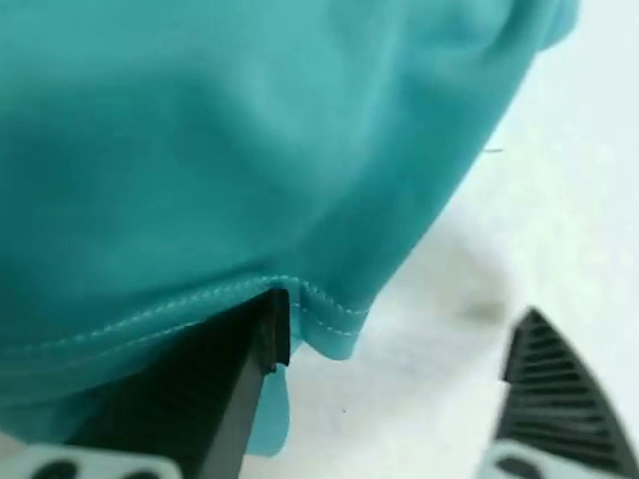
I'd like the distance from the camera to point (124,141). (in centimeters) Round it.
11 cm
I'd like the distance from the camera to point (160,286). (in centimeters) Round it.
12 cm
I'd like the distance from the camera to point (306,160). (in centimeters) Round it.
12 cm
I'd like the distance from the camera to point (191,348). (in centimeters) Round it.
11 cm
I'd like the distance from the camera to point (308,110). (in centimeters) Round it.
12 cm
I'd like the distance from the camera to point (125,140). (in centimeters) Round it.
11 cm
